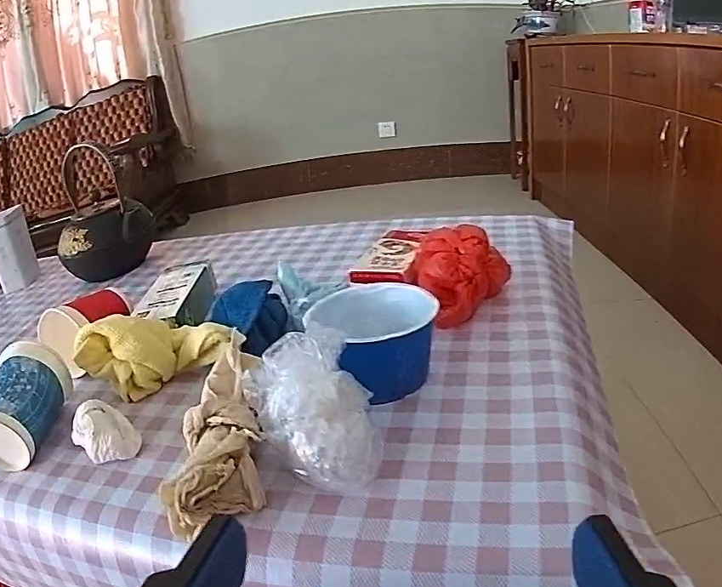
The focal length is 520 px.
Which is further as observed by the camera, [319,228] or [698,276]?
[698,276]

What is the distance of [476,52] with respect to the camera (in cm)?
253.6

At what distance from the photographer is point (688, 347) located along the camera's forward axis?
111.3 cm

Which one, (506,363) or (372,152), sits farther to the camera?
(372,152)

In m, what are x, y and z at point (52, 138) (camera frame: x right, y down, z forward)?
(-1.738, -0.942, 2.501)

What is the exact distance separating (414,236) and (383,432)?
0.259 metres

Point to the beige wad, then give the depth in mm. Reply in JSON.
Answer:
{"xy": [214, 460], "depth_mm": 250}

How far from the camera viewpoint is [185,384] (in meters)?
0.390

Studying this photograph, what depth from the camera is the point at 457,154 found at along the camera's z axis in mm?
2785

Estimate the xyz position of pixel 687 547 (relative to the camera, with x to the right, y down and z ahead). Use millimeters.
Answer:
(506, 377, 622)

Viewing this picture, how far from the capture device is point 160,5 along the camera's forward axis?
7.844 feet

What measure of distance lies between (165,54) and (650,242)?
2478 mm

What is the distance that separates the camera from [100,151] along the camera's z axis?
61.4cm

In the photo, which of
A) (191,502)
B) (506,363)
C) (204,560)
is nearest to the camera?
(204,560)

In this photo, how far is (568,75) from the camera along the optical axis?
1719mm

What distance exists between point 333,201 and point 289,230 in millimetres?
1961

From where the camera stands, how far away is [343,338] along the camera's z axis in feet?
0.970

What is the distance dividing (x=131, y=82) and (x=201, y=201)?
81.4 cm
